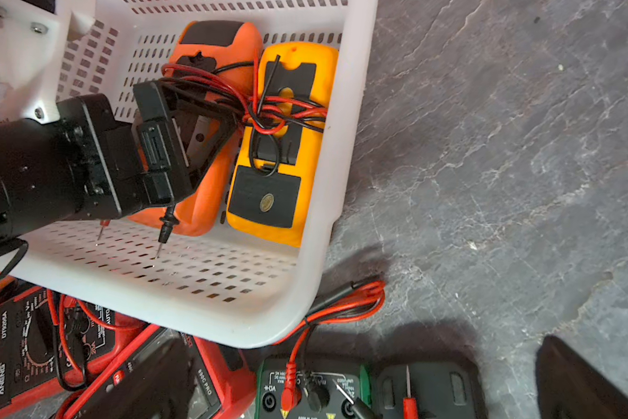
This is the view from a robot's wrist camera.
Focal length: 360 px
Question: State the distance between the gripper fingertips and the orange multimeter at (208, 199). In cm, please.
Answer: 20.0cm

Question: Straight-line distance, gripper fingertips to the yellow multimeter at (290, 188) in cm?
Answer: 16.0cm

Question: how much distance between gripper fingers and the white basket at (360, 62)
In cm, please.
Answer: 12.9cm

